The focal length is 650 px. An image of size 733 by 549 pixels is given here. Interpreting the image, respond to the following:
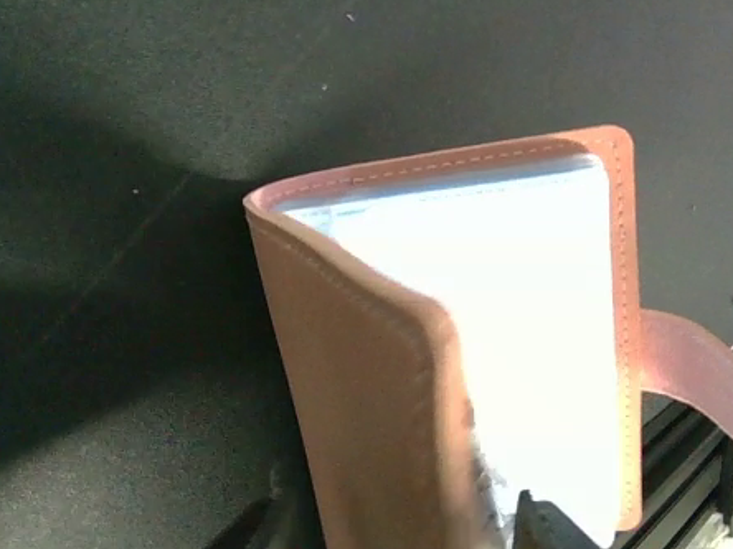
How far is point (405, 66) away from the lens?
0.502 feet

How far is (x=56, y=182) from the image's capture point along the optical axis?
0.10 meters

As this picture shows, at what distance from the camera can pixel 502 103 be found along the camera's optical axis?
0.18 meters

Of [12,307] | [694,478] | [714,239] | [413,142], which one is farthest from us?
[694,478]

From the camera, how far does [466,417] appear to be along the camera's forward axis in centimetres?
8.7

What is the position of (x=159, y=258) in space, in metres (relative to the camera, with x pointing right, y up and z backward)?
(-0.037, 0.003, -0.118)

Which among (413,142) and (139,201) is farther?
(413,142)

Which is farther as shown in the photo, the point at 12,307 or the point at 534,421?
the point at 534,421

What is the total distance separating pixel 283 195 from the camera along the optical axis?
12.5 cm

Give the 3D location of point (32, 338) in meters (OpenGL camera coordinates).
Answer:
(-0.053, -0.010, -0.105)

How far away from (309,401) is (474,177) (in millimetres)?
53

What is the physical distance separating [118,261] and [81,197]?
0.01 m

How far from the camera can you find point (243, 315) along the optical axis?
13.1 centimetres

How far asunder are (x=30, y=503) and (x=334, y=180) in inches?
3.11

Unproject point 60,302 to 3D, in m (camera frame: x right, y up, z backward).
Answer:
(-0.050, -0.005, -0.107)

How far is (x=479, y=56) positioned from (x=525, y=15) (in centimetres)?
2.4

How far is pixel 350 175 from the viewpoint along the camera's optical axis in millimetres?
133

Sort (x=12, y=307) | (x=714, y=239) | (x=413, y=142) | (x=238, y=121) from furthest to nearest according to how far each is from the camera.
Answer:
1. (x=714, y=239)
2. (x=413, y=142)
3. (x=238, y=121)
4. (x=12, y=307)

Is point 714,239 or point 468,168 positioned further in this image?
point 714,239

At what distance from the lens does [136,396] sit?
0.12 m

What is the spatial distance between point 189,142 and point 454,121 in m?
0.07

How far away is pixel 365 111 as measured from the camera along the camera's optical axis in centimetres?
14.6

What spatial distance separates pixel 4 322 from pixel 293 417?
0.06 m
